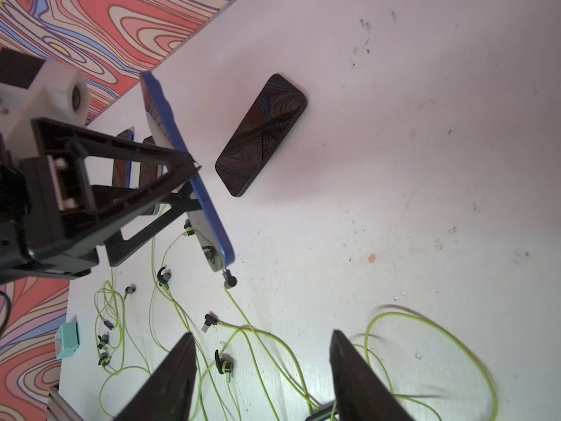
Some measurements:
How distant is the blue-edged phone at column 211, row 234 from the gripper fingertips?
Around 0.092 meters

